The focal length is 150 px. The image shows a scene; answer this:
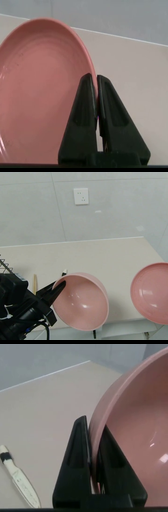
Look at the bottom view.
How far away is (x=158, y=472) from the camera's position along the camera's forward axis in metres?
0.158

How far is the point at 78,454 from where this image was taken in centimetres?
8.1

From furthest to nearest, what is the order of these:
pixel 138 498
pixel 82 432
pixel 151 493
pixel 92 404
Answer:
pixel 92 404 > pixel 151 493 > pixel 82 432 > pixel 138 498

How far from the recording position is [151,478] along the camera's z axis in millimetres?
155

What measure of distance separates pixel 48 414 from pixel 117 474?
47.4cm

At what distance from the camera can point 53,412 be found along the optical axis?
0.526m

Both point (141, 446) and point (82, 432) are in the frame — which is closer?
point (82, 432)

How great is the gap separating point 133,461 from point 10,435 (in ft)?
1.261

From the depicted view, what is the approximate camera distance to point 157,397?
0.147m

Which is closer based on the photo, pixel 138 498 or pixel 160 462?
pixel 138 498

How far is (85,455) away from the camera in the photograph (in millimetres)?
81

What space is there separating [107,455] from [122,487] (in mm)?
20

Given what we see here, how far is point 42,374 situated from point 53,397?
0.186m

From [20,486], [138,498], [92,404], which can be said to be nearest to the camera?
[138,498]

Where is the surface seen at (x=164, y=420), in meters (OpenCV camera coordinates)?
(0.082, -0.008, 0.160)

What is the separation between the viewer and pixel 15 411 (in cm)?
52.0

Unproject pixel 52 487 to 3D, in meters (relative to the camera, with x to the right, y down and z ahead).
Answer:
(-0.070, 0.128, 0.325)

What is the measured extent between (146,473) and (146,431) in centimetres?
4.2

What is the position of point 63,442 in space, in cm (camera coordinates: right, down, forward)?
(-5.8, 4.1, 42.4)

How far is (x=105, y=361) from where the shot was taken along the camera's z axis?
0.980 m

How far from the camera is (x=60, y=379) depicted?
728 millimetres

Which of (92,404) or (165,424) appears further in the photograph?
(92,404)

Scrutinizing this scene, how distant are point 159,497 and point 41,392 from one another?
1.917 feet
